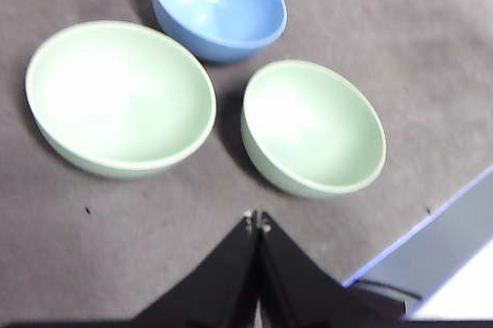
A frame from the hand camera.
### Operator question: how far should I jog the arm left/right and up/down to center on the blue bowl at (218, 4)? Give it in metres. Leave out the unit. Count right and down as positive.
-0.042, -0.019

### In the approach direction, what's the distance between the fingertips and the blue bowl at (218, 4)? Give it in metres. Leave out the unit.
0.424

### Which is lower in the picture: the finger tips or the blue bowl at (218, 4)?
the finger tips

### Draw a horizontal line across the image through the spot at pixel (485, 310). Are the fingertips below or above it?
above

